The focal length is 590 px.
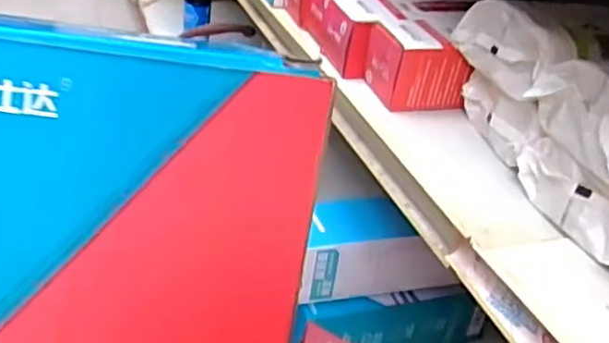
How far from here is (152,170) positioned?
146mm

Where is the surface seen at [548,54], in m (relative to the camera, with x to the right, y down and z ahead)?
(0.232, -0.114, 0.601)

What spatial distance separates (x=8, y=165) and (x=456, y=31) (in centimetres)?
66.0

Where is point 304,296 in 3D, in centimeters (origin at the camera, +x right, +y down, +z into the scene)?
(-0.2, 17.0, 82.2)

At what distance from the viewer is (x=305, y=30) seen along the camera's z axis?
3.003 ft

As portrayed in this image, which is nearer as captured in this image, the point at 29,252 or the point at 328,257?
the point at 29,252

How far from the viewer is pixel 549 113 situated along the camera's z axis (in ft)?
1.977

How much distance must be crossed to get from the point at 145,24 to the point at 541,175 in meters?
1.585

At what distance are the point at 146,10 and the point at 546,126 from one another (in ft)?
5.416

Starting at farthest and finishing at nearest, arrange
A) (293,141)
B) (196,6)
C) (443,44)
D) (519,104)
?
(196,6), (443,44), (519,104), (293,141)

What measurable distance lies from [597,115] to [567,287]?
6.00 inches

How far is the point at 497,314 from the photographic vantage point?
1.700 feet

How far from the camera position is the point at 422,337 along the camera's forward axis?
36.64 inches

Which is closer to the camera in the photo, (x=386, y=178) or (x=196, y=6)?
(x=386, y=178)

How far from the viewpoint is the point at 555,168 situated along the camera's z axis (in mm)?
596

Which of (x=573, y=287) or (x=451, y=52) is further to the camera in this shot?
(x=451, y=52)

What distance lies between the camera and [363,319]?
0.877 meters

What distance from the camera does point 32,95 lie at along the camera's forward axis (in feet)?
0.437

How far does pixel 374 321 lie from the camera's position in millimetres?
885

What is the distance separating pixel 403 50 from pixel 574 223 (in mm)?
263

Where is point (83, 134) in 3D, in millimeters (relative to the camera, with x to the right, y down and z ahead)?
(-54, -9, 138)

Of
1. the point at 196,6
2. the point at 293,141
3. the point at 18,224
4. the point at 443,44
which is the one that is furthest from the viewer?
the point at 196,6

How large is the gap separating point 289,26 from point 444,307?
1.597ft
